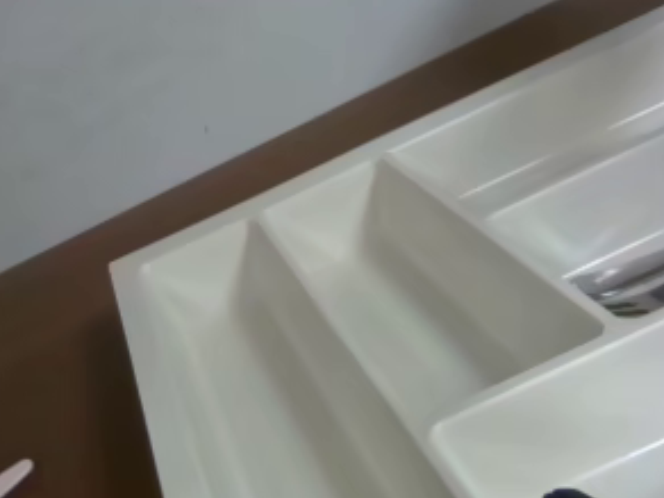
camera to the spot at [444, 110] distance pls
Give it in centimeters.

around 46.4 cm

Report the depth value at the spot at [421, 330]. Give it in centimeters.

around 38.8 cm

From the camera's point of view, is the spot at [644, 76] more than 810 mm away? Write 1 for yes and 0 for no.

0

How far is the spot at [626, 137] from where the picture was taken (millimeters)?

around 478 mm

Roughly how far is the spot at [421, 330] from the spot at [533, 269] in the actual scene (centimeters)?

around 7.9 cm

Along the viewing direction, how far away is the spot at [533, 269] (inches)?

around 12.8 in

